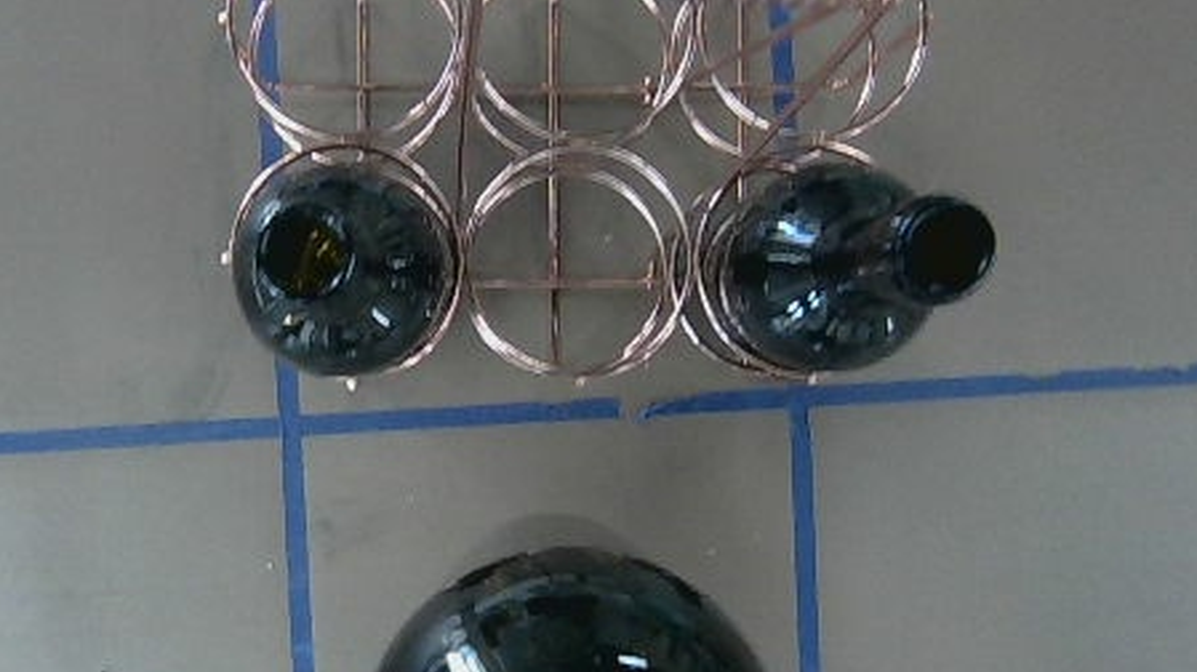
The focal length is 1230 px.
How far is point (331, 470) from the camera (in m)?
0.57
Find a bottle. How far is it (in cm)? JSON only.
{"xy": [833, 270], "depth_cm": 39.3}
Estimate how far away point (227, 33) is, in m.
0.55
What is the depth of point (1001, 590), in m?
0.59
